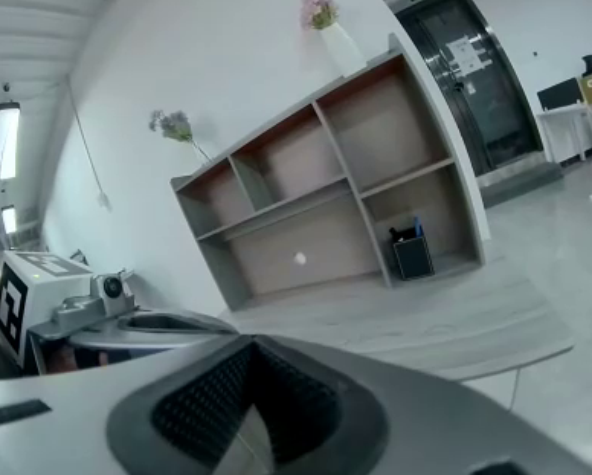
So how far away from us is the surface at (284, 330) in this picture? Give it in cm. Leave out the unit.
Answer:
58.3
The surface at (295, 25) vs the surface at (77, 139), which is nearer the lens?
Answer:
surface at (295, 25)
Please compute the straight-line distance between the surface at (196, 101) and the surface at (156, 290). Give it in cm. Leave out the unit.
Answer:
112.8
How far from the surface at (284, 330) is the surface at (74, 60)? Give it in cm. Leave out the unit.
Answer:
225.2
